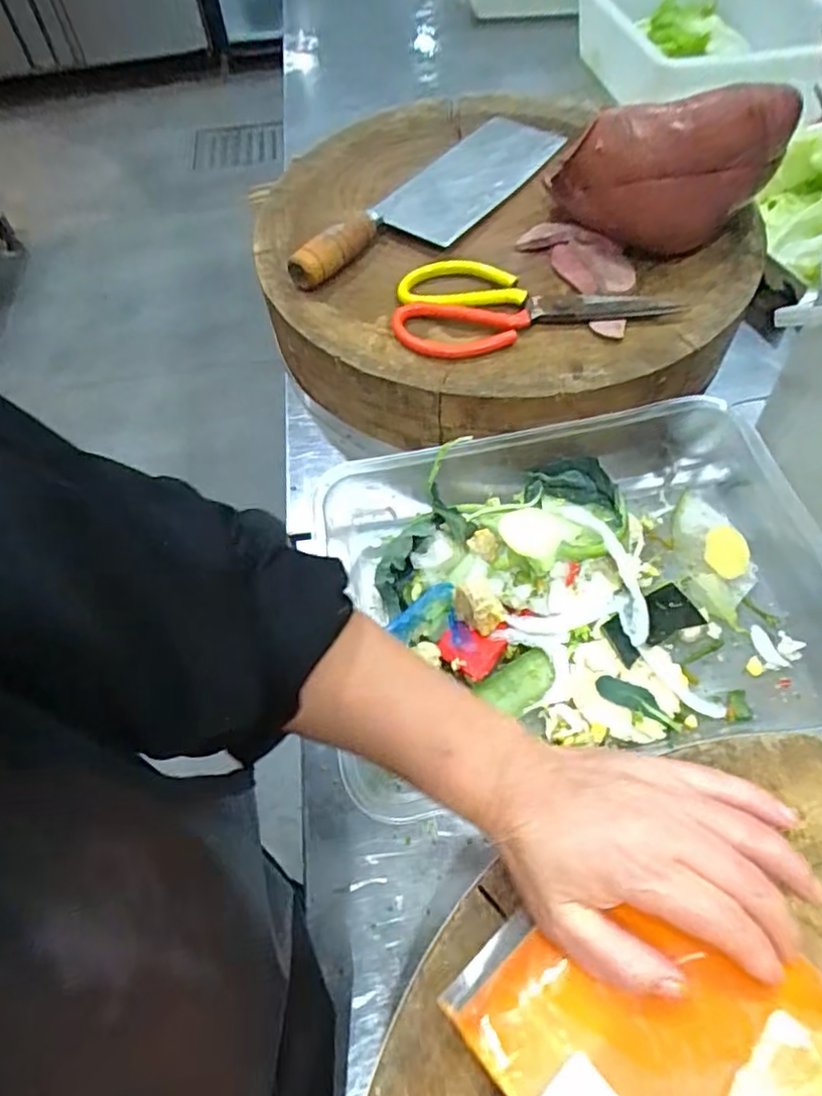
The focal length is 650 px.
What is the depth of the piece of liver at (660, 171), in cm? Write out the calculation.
Opposite edges: (548, 182), (793, 134)
True span ≈ 20.1 cm
Span in pixels = √((793 − 548)² + (182 − 134)²) = 250 px
Distance from the camera = focal length × true span ÷ span in pixels = 650 × 20.1 ÷ 250 = 52.3 cm
